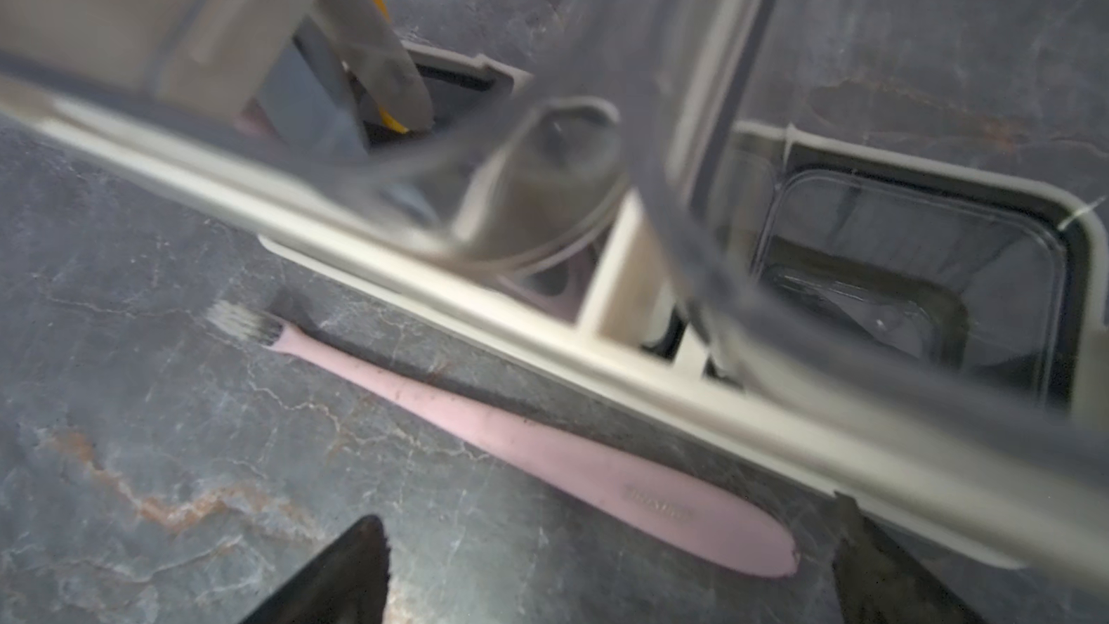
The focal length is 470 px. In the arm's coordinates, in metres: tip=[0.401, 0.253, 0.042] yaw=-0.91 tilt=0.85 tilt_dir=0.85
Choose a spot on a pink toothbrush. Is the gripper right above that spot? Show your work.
Pink toothbrush: pixel (690, 514)
Going straight down, the gripper lands at: (632, 533)
Gap right in the image: about 0.015 m
Gap up in the image: about 0.005 m
Image right, in the arm's axes = (cos(yaw), sin(yaw)) = (cos(-0.91), sin(-0.91)) = (0.614, -0.790)
Image up, in the arm's axes = (-sin(yaw), cos(yaw)) = (0.790, 0.614)
Move = gap right * image right + gap up * image up = 0.015 * (0.614, -0.790) + 0.005 * (0.790, 0.614) = (0.013, -0.009) m
Target = tip + move = (0.401, 0.253) + (0.013, -0.009) = (0.414, 0.244) m
Distance to move = sqrt(0.013^2 + (-0.009)^2) = 0.016 m
Lined up (within 0.02 m)? 0.016 < 0.02, so yes
